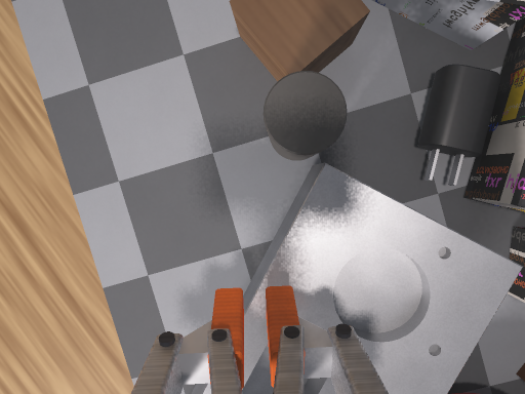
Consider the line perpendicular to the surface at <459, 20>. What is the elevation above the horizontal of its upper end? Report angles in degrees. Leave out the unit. 0
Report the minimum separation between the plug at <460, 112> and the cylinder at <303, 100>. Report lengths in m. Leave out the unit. 0.049
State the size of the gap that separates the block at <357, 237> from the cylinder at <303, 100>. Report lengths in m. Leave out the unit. 0.005
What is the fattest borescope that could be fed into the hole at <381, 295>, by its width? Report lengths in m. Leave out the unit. 0.039
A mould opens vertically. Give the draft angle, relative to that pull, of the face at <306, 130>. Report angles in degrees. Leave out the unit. 90
